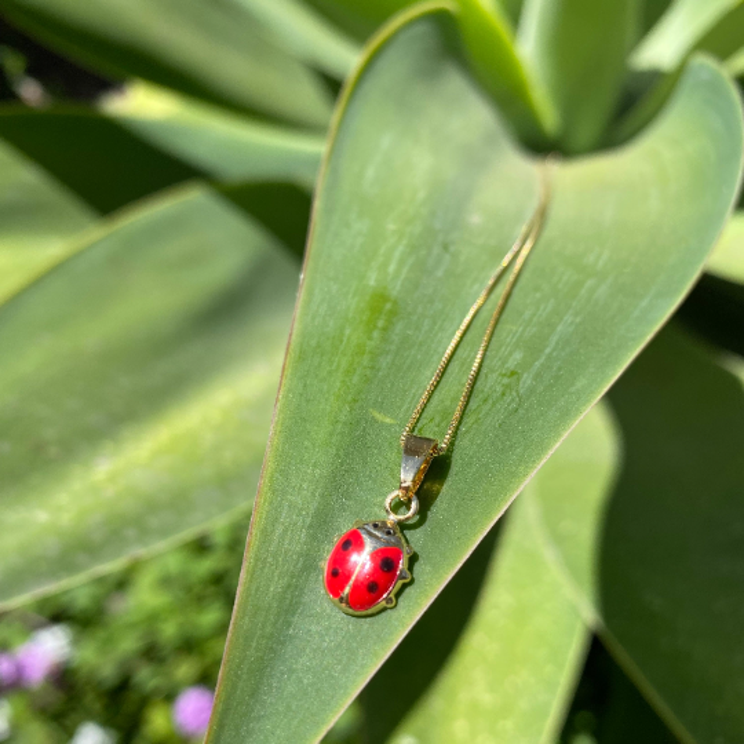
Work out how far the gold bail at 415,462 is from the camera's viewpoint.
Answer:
about 11.7 cm
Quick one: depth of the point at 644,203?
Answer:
about 14.5 cm
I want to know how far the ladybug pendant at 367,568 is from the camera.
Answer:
about 10.9 cm
